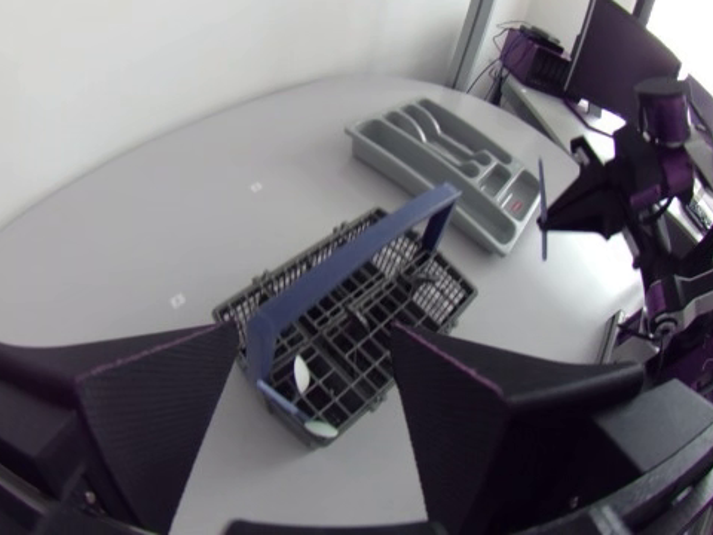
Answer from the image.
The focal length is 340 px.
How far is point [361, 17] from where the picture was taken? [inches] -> 29.6 in
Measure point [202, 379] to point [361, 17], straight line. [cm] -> 99.2 cm
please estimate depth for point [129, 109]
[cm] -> 48.9 cm
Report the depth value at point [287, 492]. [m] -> 0.290 m
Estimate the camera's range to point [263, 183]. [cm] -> 53.6 cm
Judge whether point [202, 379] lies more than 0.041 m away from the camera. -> yes
